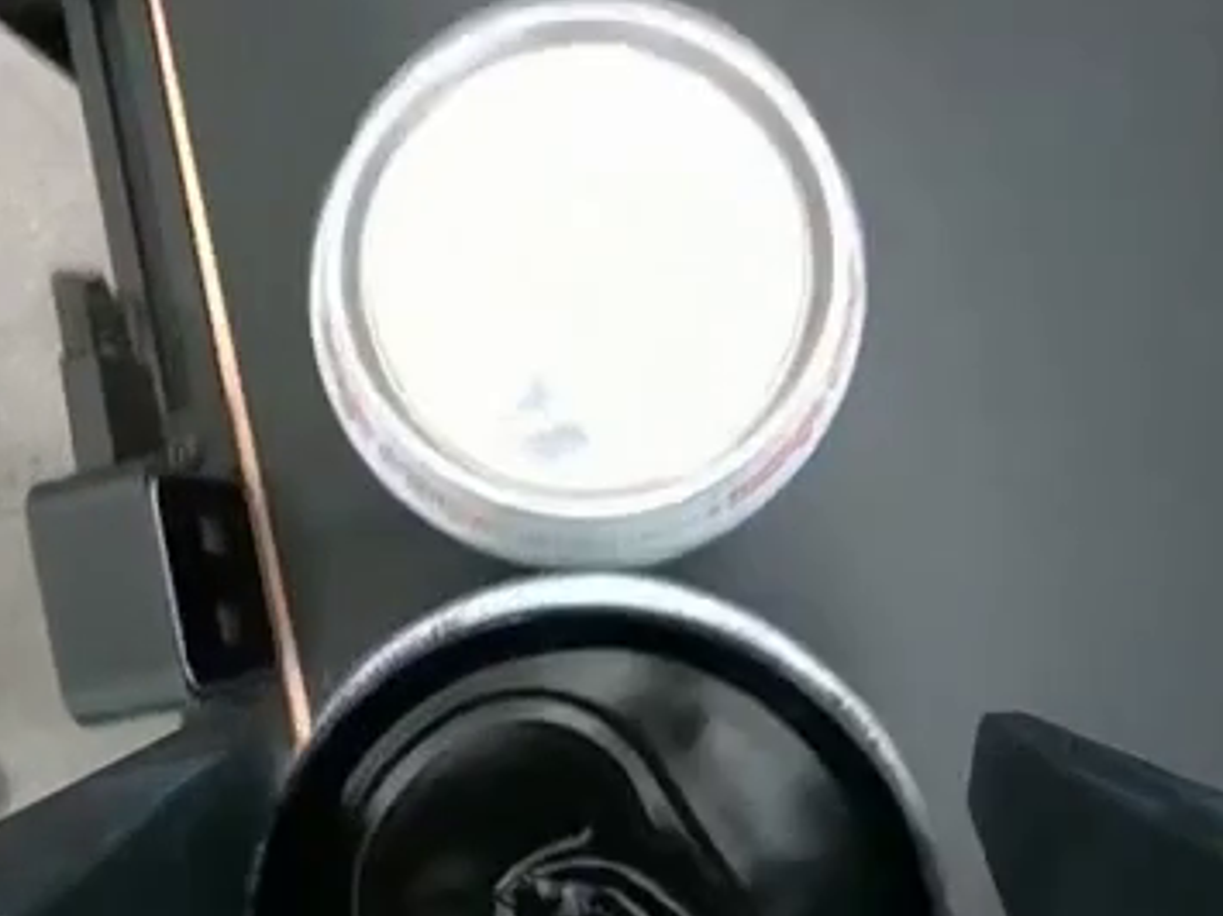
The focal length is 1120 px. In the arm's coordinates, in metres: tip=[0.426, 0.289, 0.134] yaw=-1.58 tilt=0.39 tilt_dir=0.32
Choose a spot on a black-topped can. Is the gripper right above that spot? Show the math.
Black-topped can: at (587, 907)
Where the gripper would land: (628, 738)
Offset right in the image ~ -0.002 m
Offset up in the image ~ -0.008 m
Image right, in the arm's axes = (cos(yaw), sin(yaw)) = (cos(-1.58), sin(-1.58)) = (-0.009, -1.000)
Image up, in the arm's axes = (-sin(yaw), cos(yaw)) = (1.000, -0.009)
Move = offset right * image right + offset up * image up = -0.002 * (-0.009, -1.000) + (-0.008) * (1.000, -0.009) = (-0.008, 0.002) m
New position = tip + move = (0.426, 0.289) + (-0.008, 0.002) = (0.418, 0.291) m
Distance to move = sqrt((-0.008)**2 + 0.002**2) = 0.008 m
Lined up (within 0.02 m)? 0.008 < 0.02, so yes
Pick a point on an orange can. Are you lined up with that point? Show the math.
Orange can: at (587, 287)
Where the gripper would land: (628, 738)
Offset right in the image ~ -0.005 m
Offset up in the image ~ 0.048 m
Image right, in the arm's axes = (cos(yaw), sin(yaw)) = (cos(-1.58), sin(-1.58)) = (-0.009, -1.000)
Image up, in the arm's axes = (-sin(yaw), cos(yaw)) = (1.000, -0.009)
Move = offset right * image right + offset up * image up = -0.005 * (-0.009, -1.000) + 0.048 * (1.000, -0.009) = (0.048, 0.005) m
New position = tip + move = (0.426, 0.289) + (0.048, 0.005) = (0.474, 0.294) m
Distance to move = sqrt(0.048**2 + 0.005**2) = 0.048 m
Lined up (within 0.02 m)? 0.048 >= 0.02, so no
